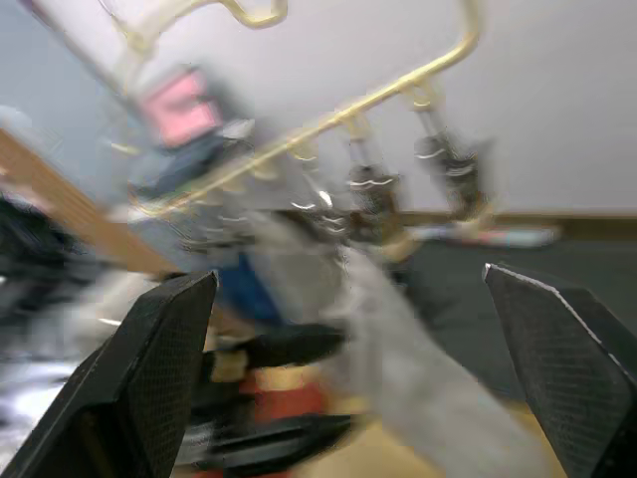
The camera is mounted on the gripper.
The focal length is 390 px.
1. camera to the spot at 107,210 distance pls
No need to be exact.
It's 22 in away.
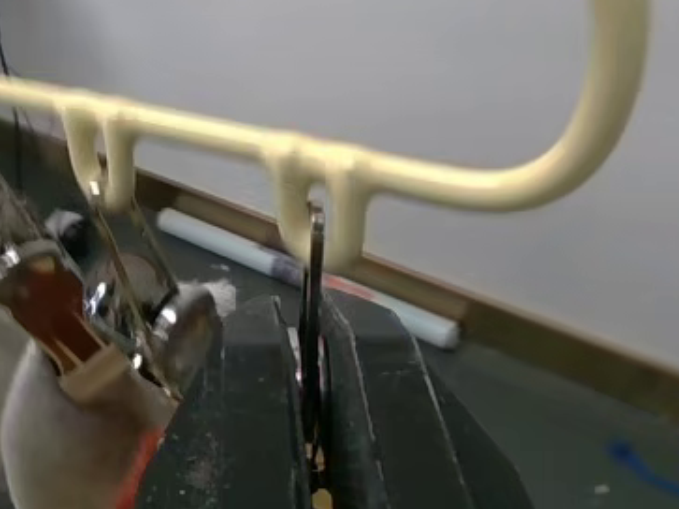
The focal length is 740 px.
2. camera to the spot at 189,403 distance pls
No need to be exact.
It's 3 in away.
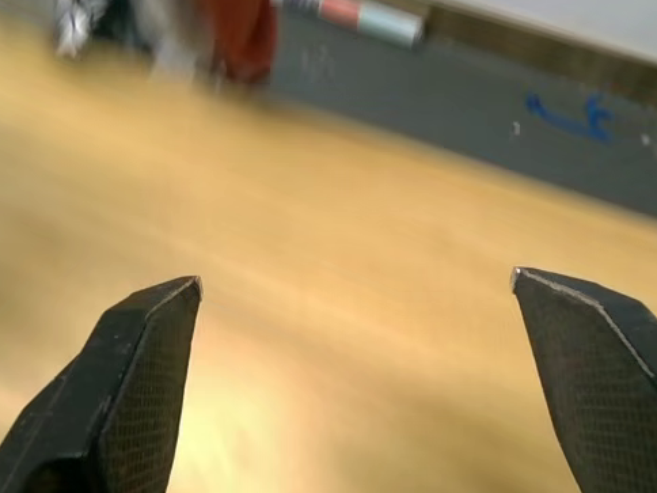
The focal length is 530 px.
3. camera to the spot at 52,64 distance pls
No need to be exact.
It's 13 in away.
